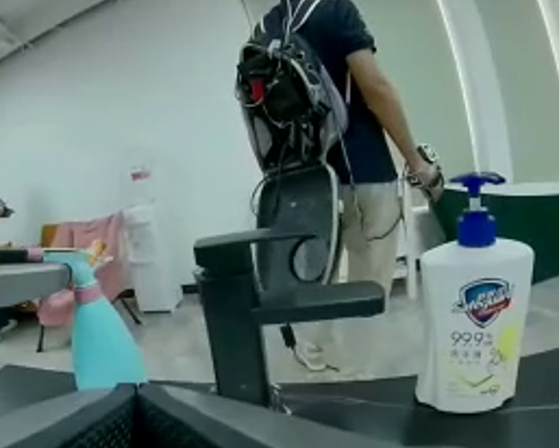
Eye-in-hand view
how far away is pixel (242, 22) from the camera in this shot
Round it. 238 centimetres
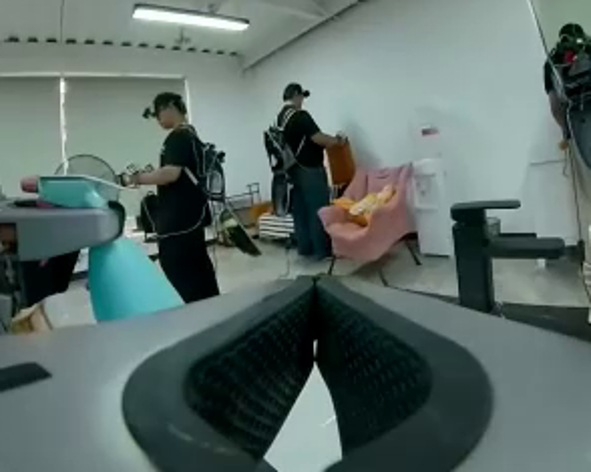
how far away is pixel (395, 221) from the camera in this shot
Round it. 235 centimetres
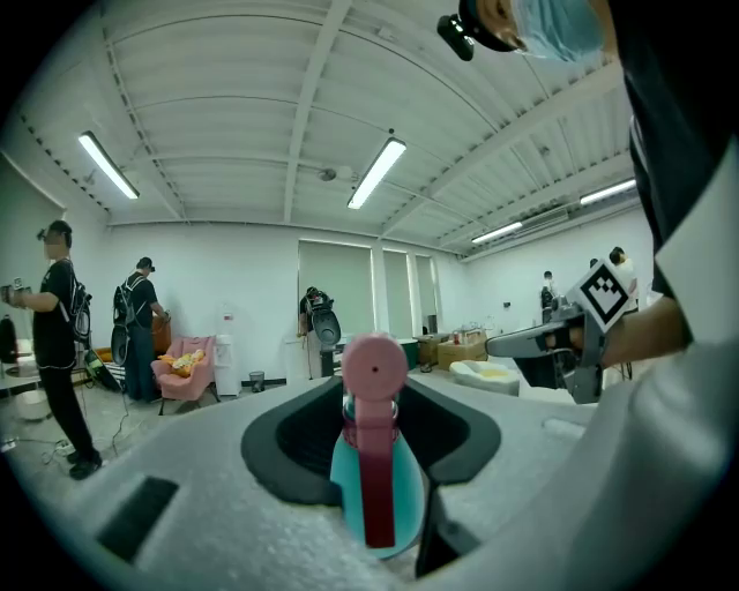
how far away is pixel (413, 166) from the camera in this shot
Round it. 193 centimetres
